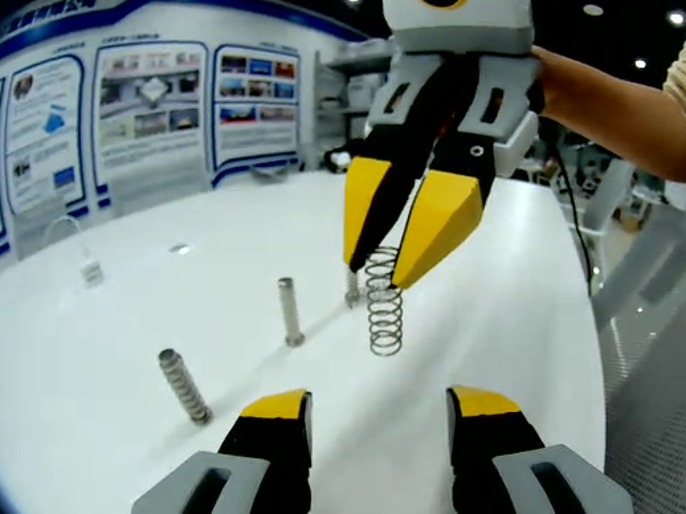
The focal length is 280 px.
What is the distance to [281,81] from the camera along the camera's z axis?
7.449 ft

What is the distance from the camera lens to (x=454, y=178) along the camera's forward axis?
0.09m

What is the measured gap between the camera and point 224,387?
176 mm

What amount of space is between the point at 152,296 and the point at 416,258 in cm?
33.1

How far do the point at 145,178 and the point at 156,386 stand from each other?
3.163ft

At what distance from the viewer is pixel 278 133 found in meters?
2.46

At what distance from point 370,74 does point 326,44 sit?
26.39 inches

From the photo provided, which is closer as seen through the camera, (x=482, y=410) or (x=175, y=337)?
(x=482, y=410)

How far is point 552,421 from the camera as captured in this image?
12.3 centimetres

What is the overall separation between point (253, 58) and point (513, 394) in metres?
2.73

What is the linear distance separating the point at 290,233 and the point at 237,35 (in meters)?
2.38

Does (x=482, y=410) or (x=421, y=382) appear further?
(x=421, y=382)

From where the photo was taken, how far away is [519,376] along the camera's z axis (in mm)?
168

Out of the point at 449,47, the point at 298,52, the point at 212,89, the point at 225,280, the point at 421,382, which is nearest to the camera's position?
the point at 449,47

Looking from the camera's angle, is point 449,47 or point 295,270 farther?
point 295,270

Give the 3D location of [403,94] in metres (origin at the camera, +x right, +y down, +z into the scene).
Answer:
(0.029, -0.085, 0.126)

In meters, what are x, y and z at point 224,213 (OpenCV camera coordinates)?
(-0.290, -0.104, 0.639)

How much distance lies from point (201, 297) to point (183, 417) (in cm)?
16.5

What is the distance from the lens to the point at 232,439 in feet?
0.23

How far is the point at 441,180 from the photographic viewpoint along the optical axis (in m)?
0.10

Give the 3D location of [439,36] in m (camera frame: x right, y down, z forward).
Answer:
(0.045, -0.114, 0.105)

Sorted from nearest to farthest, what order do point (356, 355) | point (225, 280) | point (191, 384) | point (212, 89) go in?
point (191, 384), point (356, 355), point (225, 280), point (212, 89)

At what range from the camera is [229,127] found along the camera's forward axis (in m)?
2.05
